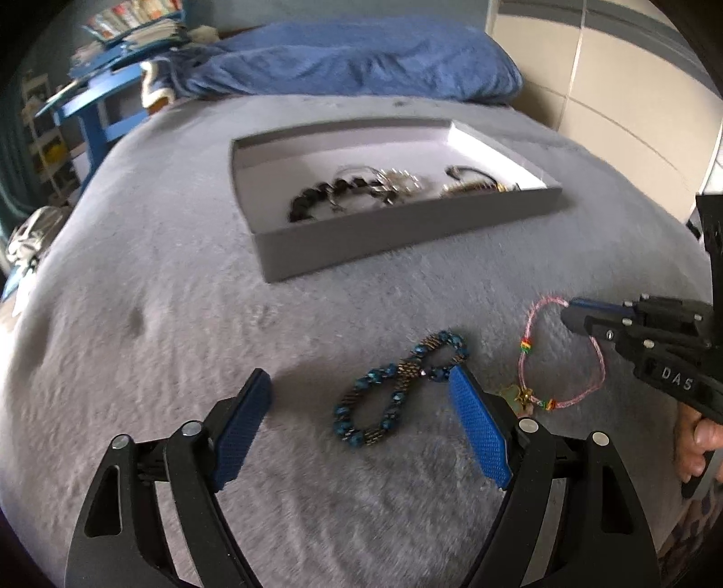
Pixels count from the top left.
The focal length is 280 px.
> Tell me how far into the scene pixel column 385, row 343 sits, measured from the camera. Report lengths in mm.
About 133 mm.
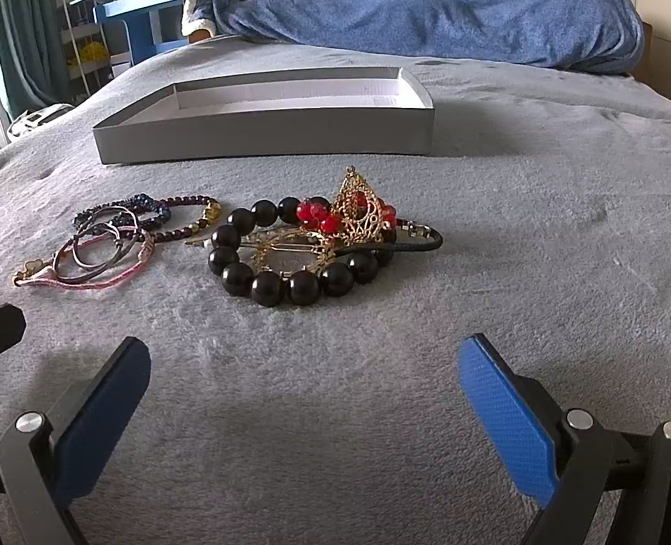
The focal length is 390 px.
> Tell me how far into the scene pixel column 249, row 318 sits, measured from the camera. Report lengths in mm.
About 149 mm.
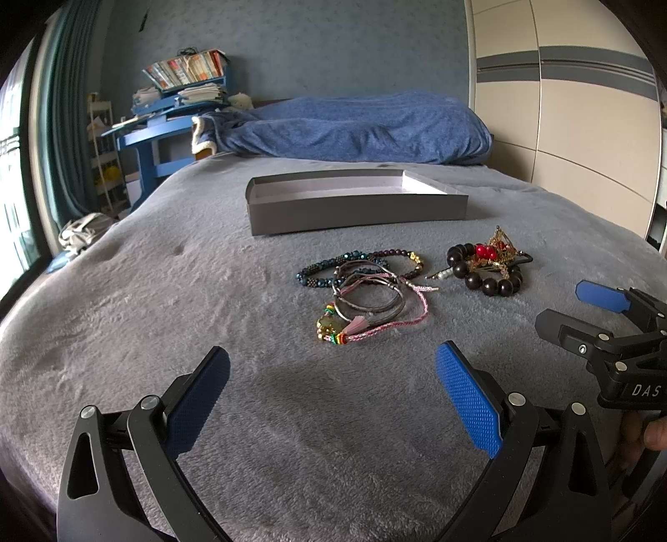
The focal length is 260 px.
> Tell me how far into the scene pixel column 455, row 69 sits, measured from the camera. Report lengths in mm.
About 1430 mm.
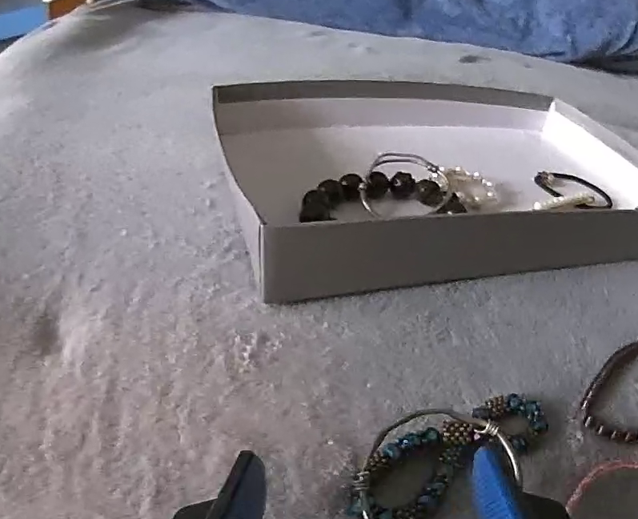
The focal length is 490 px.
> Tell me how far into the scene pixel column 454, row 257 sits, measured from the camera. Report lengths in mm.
About 203 mm.
